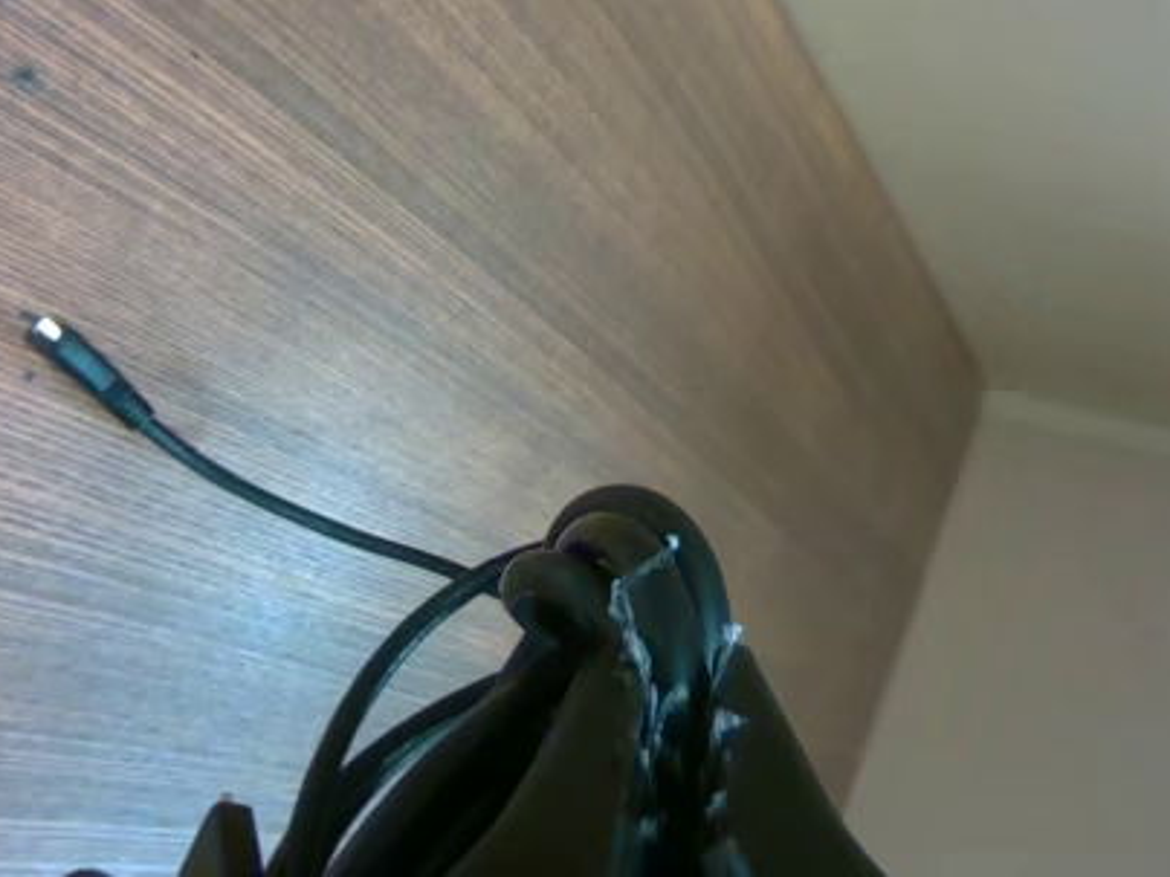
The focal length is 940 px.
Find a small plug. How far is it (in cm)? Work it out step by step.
Pixel: (53, 337)
Opposite edges: (27, 314), (150, 419)
Size in the image = √((150 − 27)² + (419 − 314)²) = 162 px
Real size ≈ 4.7 cm
Depth = focal length × real size ÷ size in the image = 940 × 4.7 ÷ 162 = 27.3 cm
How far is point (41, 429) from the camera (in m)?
0.272
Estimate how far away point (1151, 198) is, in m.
0.569
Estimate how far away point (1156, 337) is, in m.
0.722
